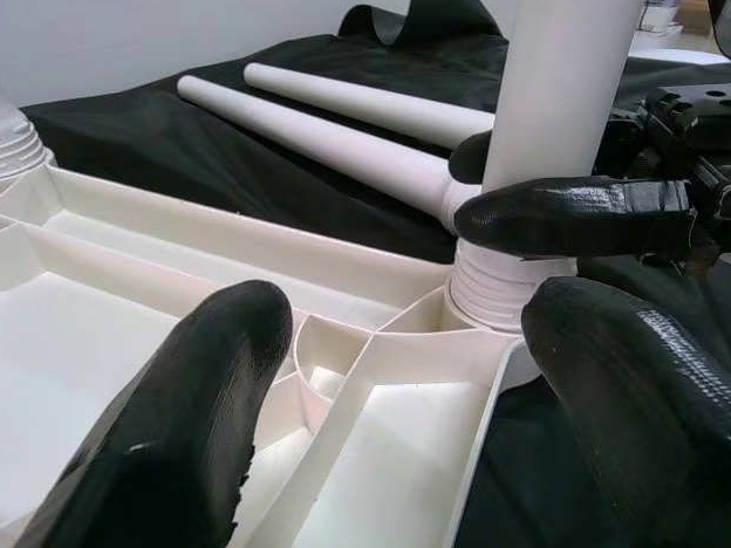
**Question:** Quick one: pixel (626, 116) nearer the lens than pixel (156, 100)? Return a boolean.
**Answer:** True

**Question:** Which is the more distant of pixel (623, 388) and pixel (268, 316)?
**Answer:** pixel (268, 316)

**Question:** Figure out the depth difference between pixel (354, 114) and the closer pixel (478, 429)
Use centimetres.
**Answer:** 24.9

